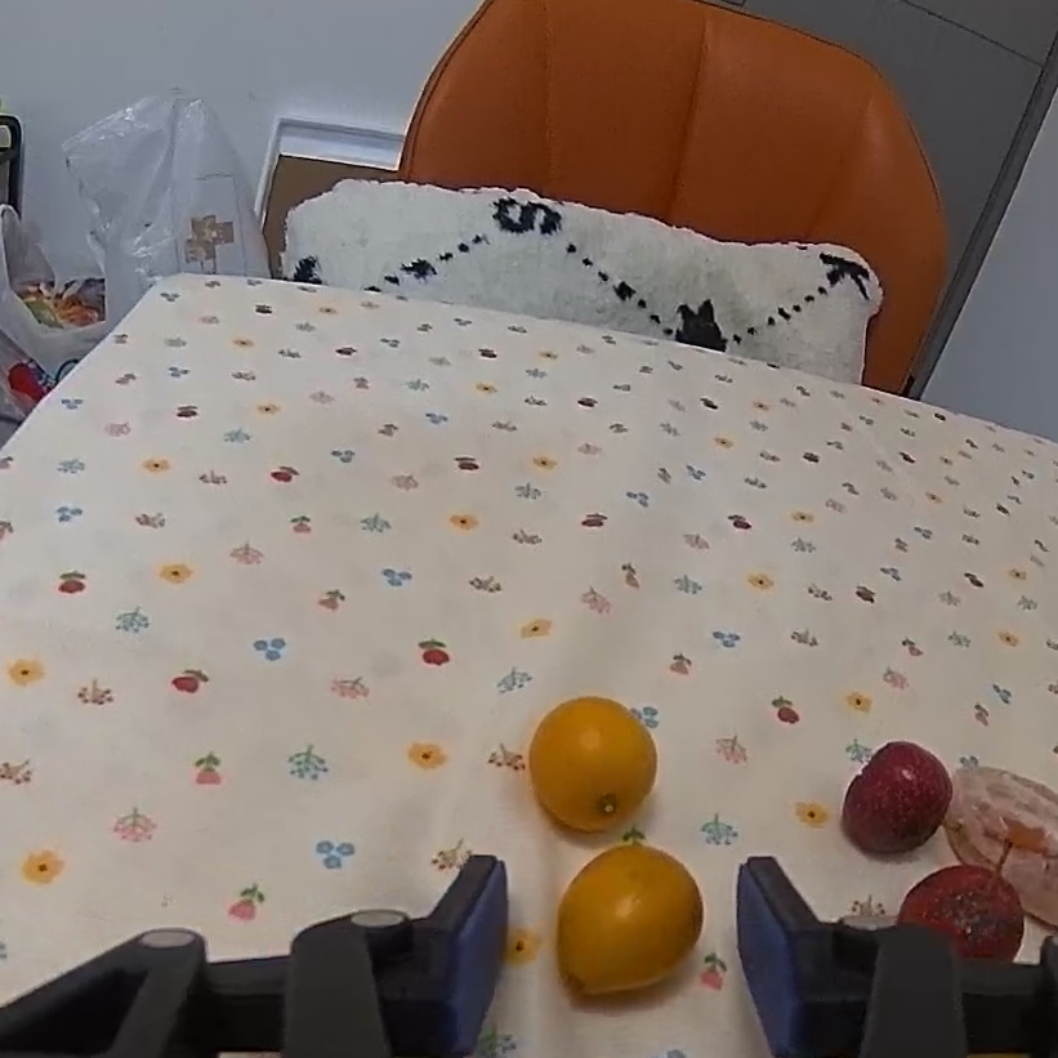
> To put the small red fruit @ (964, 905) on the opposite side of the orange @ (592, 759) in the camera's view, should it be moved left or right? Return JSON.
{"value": "left"}
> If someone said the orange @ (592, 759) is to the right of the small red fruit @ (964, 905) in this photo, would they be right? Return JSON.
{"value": "no"}
